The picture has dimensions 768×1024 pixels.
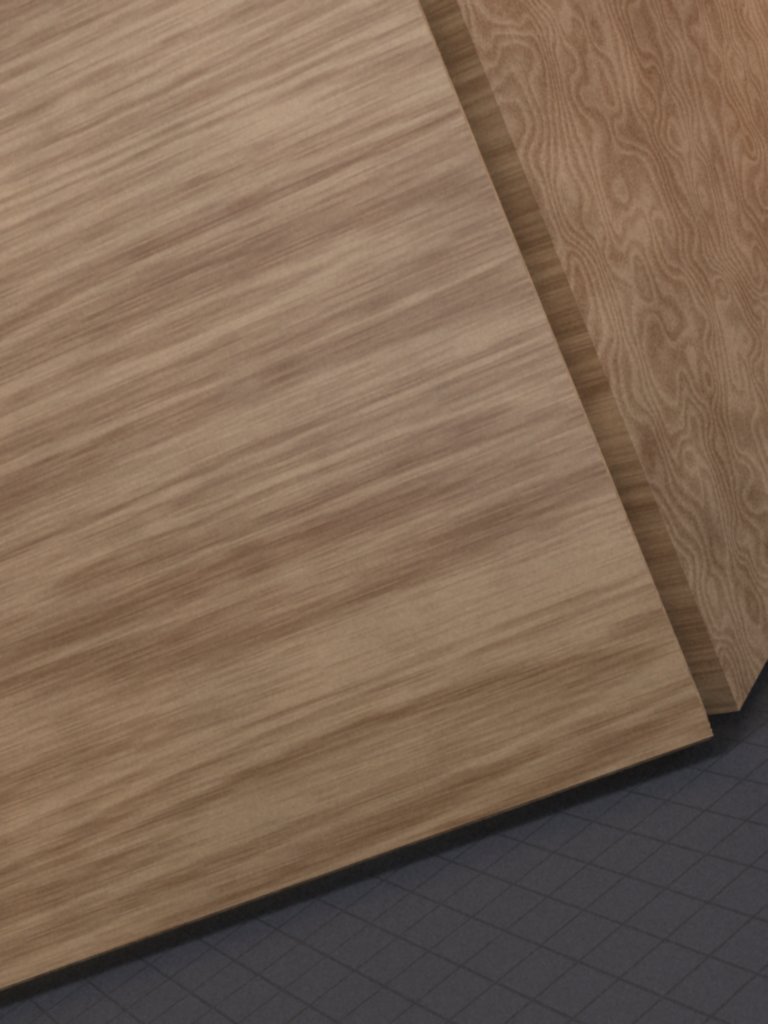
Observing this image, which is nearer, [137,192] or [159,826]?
[137,192]

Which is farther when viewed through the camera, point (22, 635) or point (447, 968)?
point (22, 635)

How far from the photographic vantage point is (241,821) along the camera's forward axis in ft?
0.941

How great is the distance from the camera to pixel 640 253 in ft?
0.959

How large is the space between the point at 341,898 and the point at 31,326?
11.8 cm

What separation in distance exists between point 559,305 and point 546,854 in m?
0.096

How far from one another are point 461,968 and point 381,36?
0.490 feet

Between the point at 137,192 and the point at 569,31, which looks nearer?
the point at 137,192

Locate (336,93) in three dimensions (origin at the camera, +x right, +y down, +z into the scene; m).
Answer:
(-0.008, -0.067, 0.248)

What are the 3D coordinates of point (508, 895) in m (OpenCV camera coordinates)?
(0.021, 0.065, 0.263)

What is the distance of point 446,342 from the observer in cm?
25.8

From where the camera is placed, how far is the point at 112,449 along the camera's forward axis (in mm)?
267

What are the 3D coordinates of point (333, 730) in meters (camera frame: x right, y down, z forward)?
(-0.009, 0.040, 0.280)

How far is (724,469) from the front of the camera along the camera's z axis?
30.4 cm

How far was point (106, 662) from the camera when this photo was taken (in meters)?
0.279

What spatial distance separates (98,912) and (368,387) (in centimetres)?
11.5

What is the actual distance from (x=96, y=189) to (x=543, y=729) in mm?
122

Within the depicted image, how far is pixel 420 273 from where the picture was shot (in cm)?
25.5

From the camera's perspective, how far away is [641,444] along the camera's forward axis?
0.907 feet

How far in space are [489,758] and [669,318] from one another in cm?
9.1

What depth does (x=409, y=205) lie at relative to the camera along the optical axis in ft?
0.827
